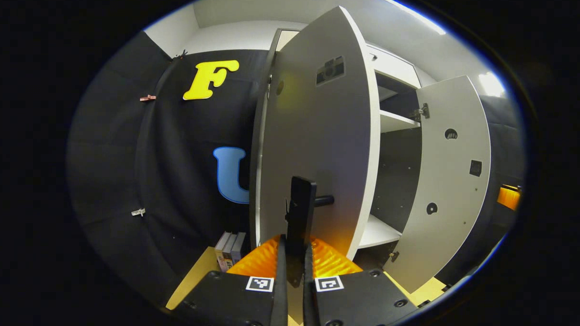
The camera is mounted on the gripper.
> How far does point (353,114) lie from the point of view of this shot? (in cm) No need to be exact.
11 centimetres
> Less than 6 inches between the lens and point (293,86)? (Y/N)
N
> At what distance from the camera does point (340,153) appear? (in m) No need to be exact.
0.13 metres
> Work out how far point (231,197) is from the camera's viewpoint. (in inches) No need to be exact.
27 inches
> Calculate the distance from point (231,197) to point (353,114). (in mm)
718 millimetres
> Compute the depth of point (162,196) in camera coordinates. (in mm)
627 millimetres
